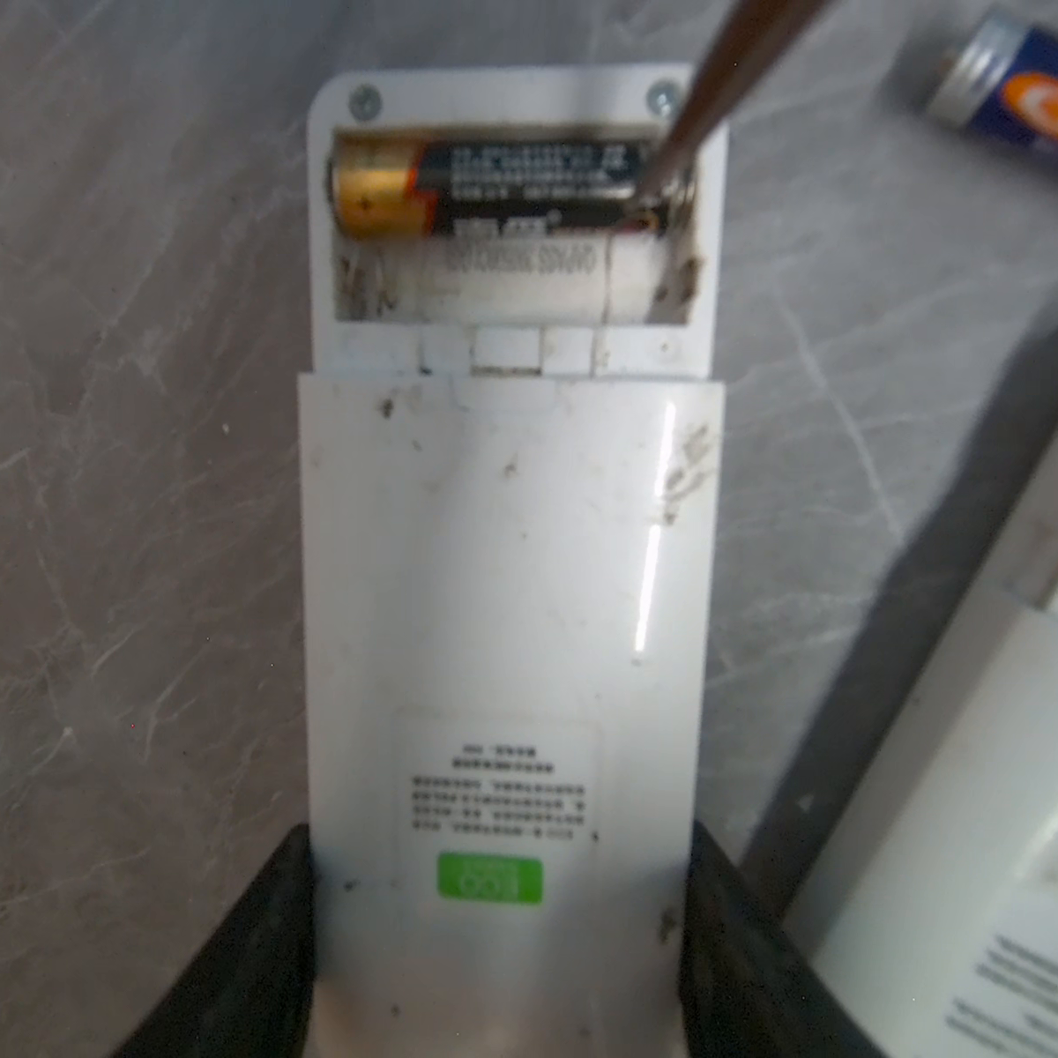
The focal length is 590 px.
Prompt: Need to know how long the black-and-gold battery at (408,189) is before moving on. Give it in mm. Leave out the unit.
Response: 38

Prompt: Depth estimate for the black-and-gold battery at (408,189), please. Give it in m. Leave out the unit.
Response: 0.074

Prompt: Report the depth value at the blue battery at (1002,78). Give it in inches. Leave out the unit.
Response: 2.5

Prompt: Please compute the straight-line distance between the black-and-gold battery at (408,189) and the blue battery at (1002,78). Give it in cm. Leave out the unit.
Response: 6.6

